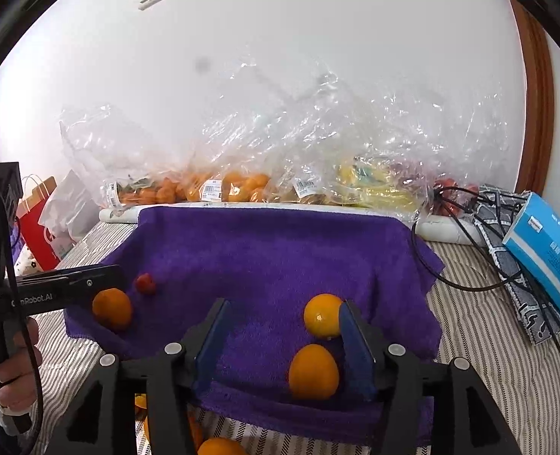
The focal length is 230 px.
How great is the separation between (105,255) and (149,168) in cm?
19.5

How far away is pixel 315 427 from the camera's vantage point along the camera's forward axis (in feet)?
0.302

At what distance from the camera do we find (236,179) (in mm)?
364

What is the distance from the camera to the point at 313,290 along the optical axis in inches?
8.12

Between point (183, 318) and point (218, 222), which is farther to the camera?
point (218, 222)

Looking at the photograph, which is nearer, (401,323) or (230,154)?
(401,323)

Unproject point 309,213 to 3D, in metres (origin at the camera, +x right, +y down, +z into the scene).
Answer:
(0.034, -0.016, 0.263)

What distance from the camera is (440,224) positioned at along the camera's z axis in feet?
0.768

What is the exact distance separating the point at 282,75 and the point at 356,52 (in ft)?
0.443

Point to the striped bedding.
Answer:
[481, 351]

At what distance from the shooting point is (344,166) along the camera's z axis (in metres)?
0.297

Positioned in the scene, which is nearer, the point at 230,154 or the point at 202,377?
the point at 202,377

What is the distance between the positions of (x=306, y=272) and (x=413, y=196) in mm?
146

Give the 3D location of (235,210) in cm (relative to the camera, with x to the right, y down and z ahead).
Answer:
(-5.6, -2.1, 28.9)

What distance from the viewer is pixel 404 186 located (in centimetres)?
23.4

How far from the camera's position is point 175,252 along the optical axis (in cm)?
27.9

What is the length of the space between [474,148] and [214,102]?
441mm

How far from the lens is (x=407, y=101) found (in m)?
0.232
